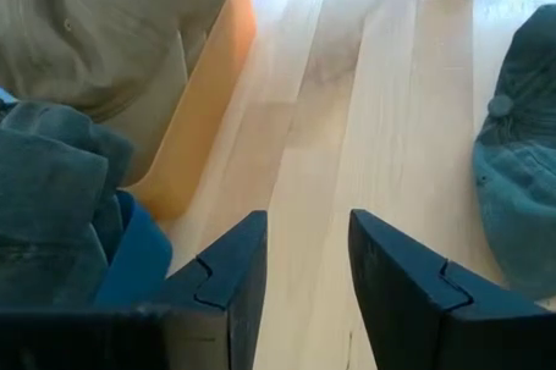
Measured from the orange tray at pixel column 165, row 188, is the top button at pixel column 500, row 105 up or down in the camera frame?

up

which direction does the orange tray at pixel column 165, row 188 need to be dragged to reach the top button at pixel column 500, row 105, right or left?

right

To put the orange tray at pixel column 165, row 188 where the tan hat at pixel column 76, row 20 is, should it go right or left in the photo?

left

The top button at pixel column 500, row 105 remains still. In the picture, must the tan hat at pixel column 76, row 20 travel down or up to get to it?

down

